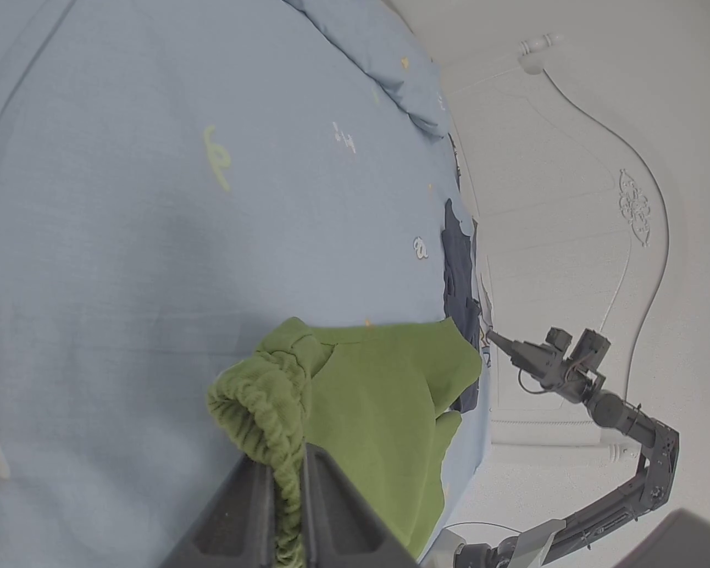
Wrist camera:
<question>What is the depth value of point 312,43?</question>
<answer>332 mm</answer>
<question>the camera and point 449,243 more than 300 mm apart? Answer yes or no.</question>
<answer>yes</answer>
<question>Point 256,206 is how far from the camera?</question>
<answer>201 mm</answer>
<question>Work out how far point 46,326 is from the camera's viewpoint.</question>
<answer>78 mm</answer>
